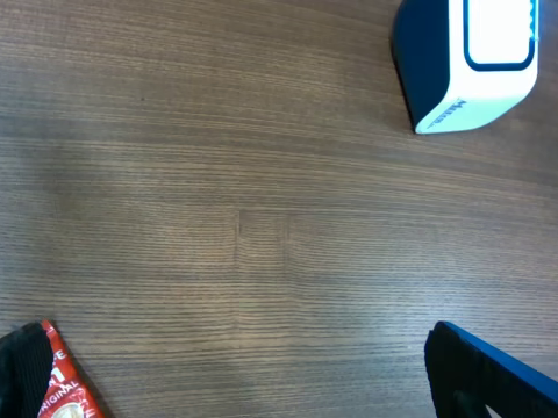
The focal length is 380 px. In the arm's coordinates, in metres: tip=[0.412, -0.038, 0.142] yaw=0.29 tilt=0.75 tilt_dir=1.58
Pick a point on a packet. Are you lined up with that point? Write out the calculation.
Packet: at (68, 401)
Where the gripper would land if it went straight down: (176, 322)
Gap right in the picture ~ -0.058 m
Gap up in the picture ~ -0.042 m
Picture right, in the arm's axes = (cos(yaw), sin(yaw)) = (cos(0.29), sin(0.29)) = (0.958, 0.286)
Picture up, in the arm's axes = (-sin(yaw), cos(yaw)) = (-0.286, 0.958)
Move = gap right * picture right + gap up * picture up = -0.058 * (0.958, 0.286) + (-0.042) * (-0.286, 0.958) = (-0.044, -0.057) m
Target = tip + move = (0.412, -0.038) + (-0.044, -0.057) = (0.368, -0.095) m
Distance to move = sqrt((-0.044)**2 + (-0.057)**2) = 0.072 m
Lined up (within 0.02 m)? 0.072 >= 0.02, so no
